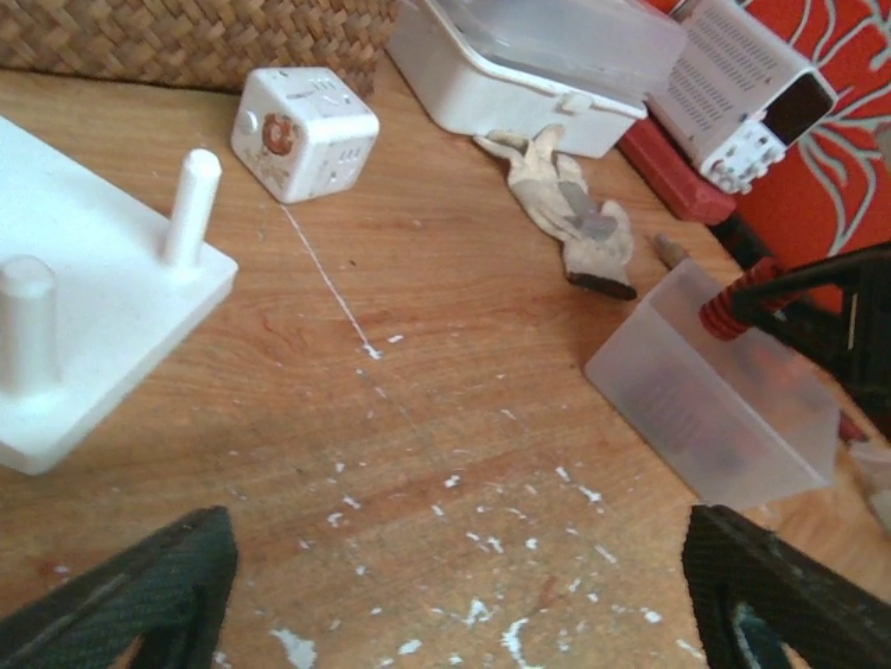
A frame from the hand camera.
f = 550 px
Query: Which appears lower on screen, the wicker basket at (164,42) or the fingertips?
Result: The fingertips
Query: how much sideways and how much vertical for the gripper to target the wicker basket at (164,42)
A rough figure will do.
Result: Left 0.17 metres, up 0.09 metres
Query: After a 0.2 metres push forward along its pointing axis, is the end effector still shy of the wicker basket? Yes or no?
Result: Yes
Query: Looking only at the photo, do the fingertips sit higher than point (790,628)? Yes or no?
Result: Yes
